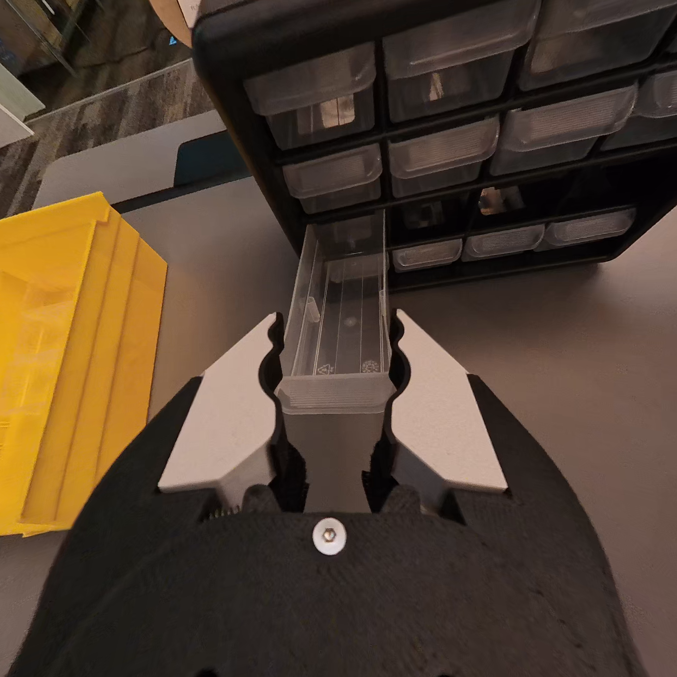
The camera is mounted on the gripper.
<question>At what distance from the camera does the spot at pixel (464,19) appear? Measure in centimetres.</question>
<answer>10</answer>
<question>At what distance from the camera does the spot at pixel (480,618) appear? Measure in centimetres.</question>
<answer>4</answer>
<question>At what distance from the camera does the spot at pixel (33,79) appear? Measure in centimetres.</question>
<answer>252</answer>
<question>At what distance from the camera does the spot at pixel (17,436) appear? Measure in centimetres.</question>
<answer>31</answer>
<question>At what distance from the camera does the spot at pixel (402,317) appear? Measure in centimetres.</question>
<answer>12</answer>
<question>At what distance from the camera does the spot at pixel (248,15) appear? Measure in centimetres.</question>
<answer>10</answer>
